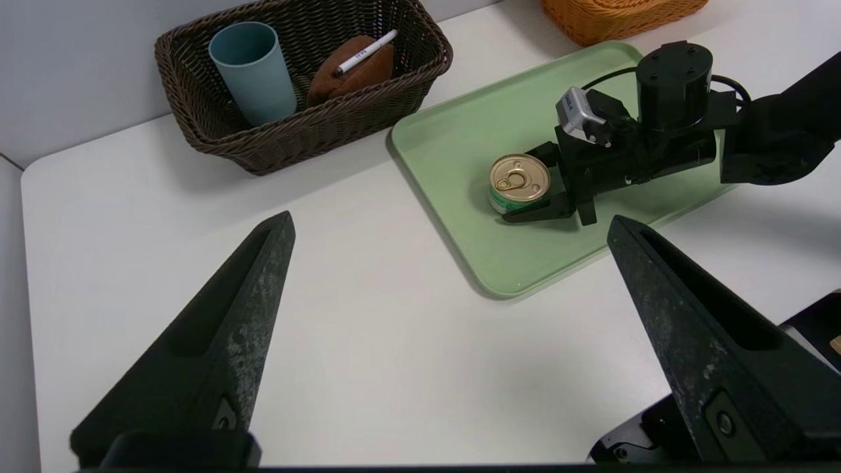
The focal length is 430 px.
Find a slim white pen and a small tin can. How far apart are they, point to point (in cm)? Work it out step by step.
Slim white pen: pixel (389, 37), depth ≈ 52.3 cm
Small tin can: pixel (518, 169), depth ≈ 46.6 cm
Difference in the image plane ≈ 22.7 cm
Depth difference = 52.3 − 46.6 = 5.7 cm
Total distance = √(difference in the image plane² + depth difference²) = √(22.7² + 5.7²) = 23.4 cm
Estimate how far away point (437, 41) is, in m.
0.471
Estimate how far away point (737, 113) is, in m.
0.381
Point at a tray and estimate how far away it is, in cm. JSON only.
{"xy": [495, 122], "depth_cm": 54.4}
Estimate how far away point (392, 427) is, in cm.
37.8
